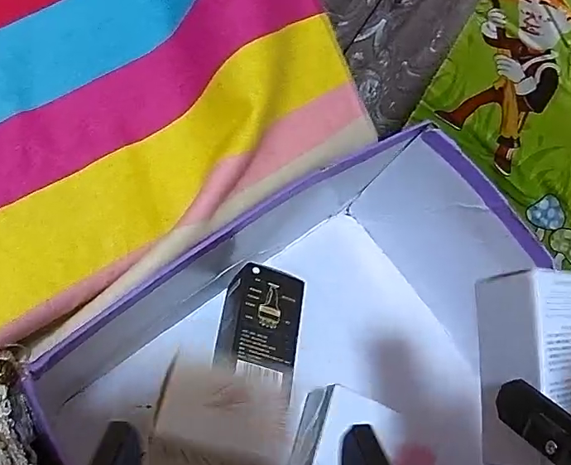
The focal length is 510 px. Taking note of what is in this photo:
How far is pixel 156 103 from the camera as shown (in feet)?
0.745

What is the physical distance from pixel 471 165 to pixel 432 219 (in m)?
0.056

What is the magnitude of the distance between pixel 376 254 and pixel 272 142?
185 millimetres

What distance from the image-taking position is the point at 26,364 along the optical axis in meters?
0.147

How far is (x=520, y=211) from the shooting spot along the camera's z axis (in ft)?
1.877

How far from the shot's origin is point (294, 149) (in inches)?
9.78

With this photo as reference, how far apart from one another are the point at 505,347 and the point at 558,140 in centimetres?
41.1

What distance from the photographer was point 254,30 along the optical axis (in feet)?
0.730

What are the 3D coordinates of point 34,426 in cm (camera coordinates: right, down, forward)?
(-8.0, 6.1, 14.0)

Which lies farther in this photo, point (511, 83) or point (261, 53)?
point (511, 83)

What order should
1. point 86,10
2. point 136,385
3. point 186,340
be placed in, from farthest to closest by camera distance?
point 186,340
point 136,385
point 86,10

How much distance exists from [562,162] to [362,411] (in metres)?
0.402

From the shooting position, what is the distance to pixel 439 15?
879mm

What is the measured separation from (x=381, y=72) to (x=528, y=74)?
54.6 cm

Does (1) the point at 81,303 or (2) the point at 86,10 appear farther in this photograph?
(2) the point at 86,10

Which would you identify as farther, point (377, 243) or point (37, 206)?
point (377, 243)

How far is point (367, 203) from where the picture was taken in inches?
15.28

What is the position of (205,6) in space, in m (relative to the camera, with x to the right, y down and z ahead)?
(-0.036, -0.109, 0.226)

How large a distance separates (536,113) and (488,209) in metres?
0.263

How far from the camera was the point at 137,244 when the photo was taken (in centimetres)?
19.5

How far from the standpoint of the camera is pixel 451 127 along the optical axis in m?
0.597

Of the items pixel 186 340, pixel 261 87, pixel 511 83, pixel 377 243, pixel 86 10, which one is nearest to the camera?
pixel 261 87

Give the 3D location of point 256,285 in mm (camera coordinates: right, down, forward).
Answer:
(-16, 30, 286)
